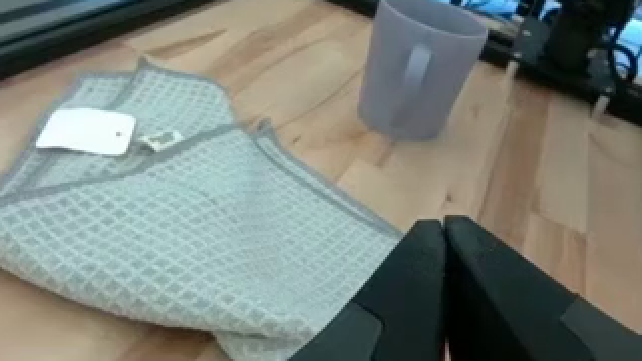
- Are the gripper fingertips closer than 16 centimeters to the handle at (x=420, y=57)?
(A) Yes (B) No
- (B) No
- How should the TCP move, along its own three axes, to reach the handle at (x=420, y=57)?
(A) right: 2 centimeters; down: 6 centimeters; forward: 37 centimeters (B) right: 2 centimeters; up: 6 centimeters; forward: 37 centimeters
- (A) right: 2 centimeters; down: 6 centimeters; forward: 37 centimeters
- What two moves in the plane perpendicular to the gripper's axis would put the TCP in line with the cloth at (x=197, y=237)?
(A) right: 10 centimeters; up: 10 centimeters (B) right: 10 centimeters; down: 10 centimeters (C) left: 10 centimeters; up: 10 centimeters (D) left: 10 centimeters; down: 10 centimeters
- (D) left: 10 centimeters; down: 10 centimeters
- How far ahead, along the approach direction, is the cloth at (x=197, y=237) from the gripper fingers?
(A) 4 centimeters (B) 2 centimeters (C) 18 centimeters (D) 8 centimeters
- (C) 18 centimeters
